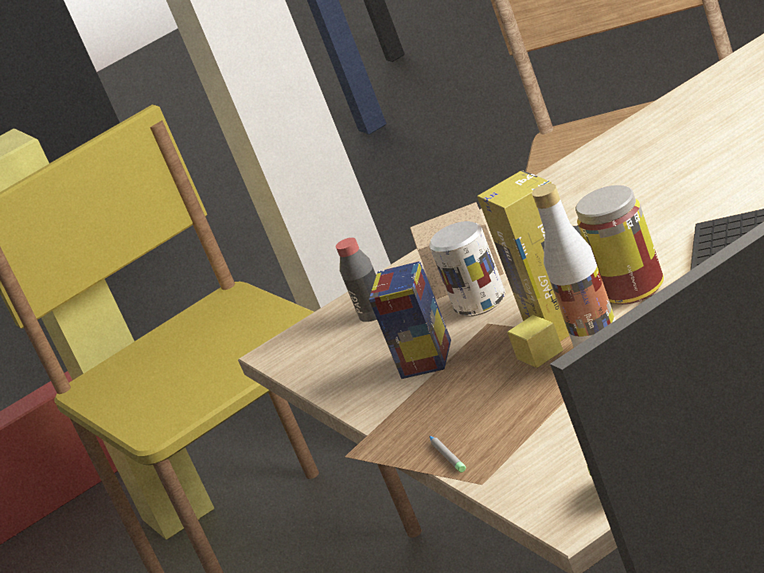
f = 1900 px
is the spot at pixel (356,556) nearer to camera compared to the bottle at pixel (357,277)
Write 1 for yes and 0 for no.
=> 0
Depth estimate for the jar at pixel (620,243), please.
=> Close to 7.8 ft.
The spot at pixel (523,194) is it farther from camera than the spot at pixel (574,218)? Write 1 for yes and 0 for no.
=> 0
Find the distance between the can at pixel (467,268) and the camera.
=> That's 8.2 ft.
